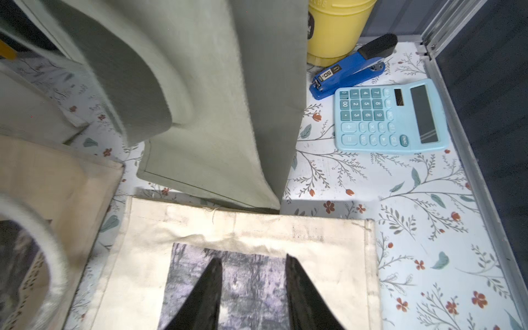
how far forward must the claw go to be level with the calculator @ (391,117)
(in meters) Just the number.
0.245
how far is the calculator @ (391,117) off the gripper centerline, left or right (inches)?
8.8 right
